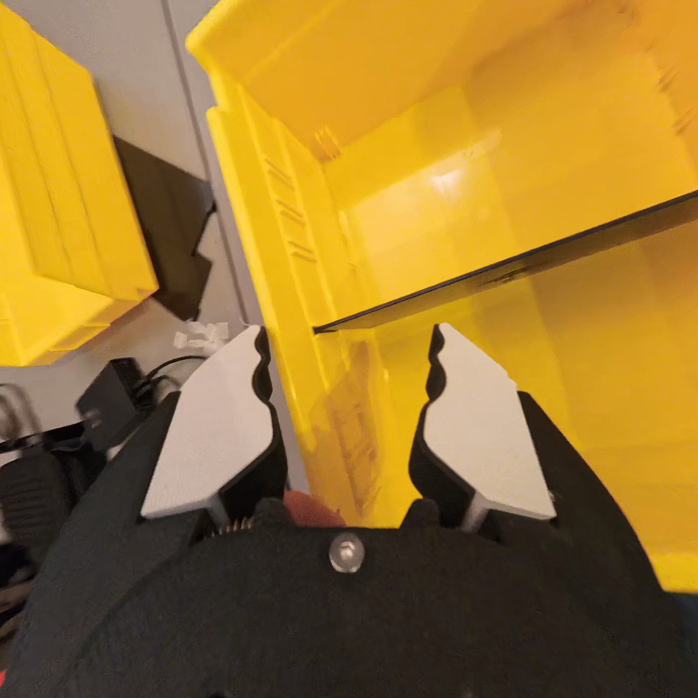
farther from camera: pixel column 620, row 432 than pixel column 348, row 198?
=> No.
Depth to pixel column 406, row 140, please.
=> Approx. 20.0 centimetres.
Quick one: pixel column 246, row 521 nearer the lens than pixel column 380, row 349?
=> Yes.
